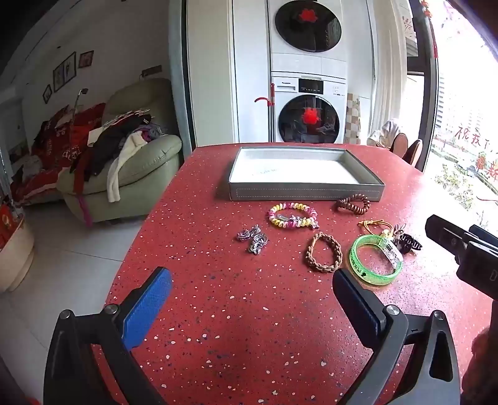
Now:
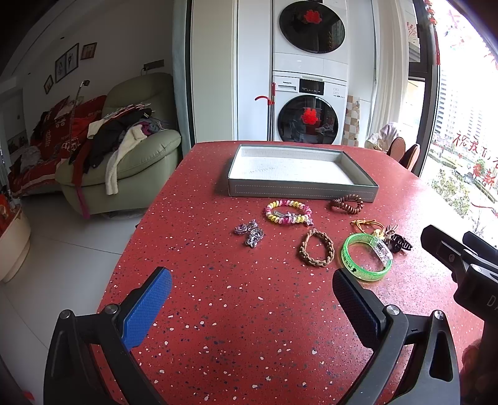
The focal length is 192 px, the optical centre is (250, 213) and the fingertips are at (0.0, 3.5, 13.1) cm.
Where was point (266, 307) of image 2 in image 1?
[271, 317]
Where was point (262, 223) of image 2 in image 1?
[266, 228]
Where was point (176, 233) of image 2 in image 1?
[176, 241]
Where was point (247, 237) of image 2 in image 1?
[250, 243]
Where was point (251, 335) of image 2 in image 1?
[256, 348]
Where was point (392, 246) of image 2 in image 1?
[402, 246]
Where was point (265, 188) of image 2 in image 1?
[267, 191]
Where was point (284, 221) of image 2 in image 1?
[288, 225]
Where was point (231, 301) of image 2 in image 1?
[234, 312]
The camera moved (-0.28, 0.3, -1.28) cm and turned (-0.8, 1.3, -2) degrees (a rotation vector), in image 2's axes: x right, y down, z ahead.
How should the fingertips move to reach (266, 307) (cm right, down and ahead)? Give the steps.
In image 1: (271, 317)
Lens distortion: too large to triangulate
Depth by eye ≈ 17.8 cm
Right of the camera ≈ 1.6 cm
Down from the camera ≈ 9.5 cm
Offset = (right, down, depth) − fingertips = (1.6, 9.5, 17.8) − (0.0, 3.5, 13.1) = (1.6, 6.0, 4.7) cm
Between the fingers? no
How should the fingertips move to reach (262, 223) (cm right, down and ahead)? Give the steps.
In image 1: (266, 228)
Lens distortion: small
Without the rotation = (266, 228) rotated by (0.8, -1.3, 2) degrees = (261, 226)
Disparity in y = 226 − 223 = 3 px, too small to triangulate
Depth by eye ≈ 28.4 cm
Right of the camera = (x − centre x) × depth / focal length = (262 − 250) × 28.4 / 192 = 1.8 cm
Down from the camera = (y − centre y) × depth / focal length = (223 − 213) × 28.4 / 192 = 1.5 cm
Offset = (right, down, depth) − fingertips = (1.8, 1.5, 28.4) − (0.0, 3.5, 13.1) = (1.8, -2.0, 15.3) cm
Between the fingers? no
